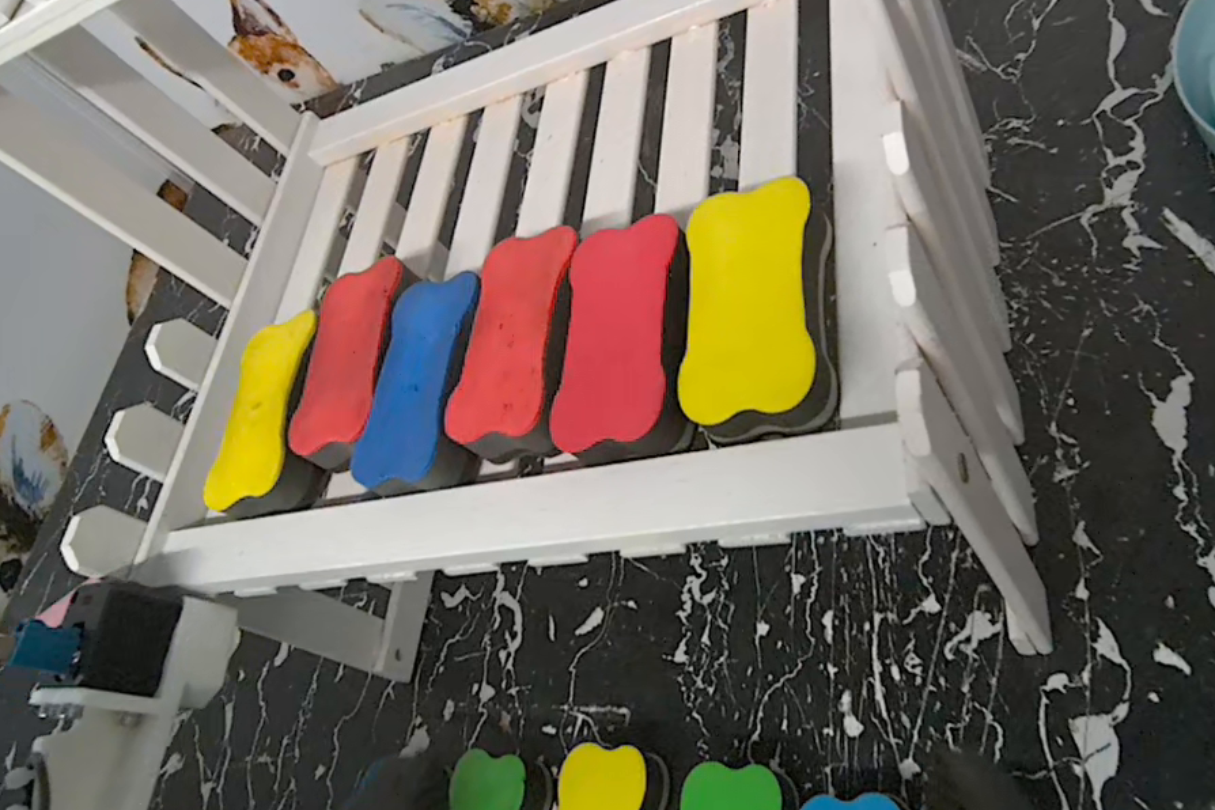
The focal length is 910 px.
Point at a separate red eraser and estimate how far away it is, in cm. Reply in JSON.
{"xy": [349, 344], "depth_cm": 32.3}
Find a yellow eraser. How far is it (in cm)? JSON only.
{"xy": [258, 417], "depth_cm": 32.6}
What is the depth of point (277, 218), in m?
0.408
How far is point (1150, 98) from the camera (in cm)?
39.5
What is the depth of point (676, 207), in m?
0.308
